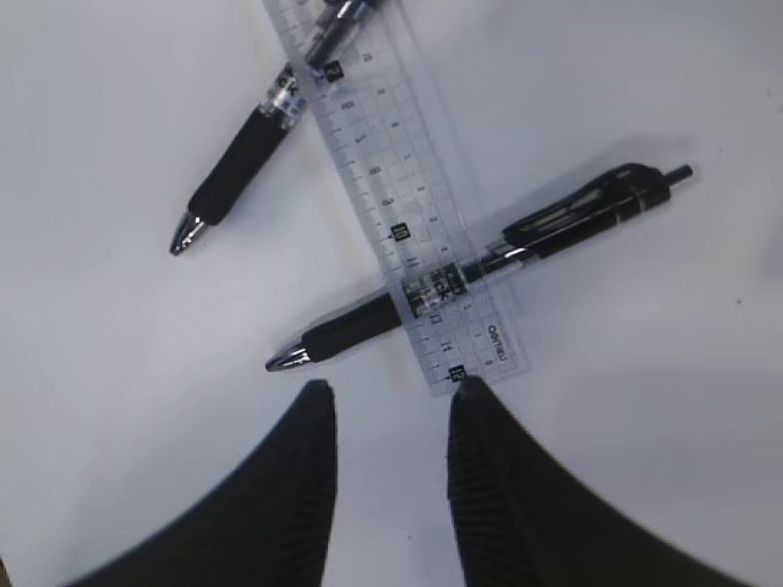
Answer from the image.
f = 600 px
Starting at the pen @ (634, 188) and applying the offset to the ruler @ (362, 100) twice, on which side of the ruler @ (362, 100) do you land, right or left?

left

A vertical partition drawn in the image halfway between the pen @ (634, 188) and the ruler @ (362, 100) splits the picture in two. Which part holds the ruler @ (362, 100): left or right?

left

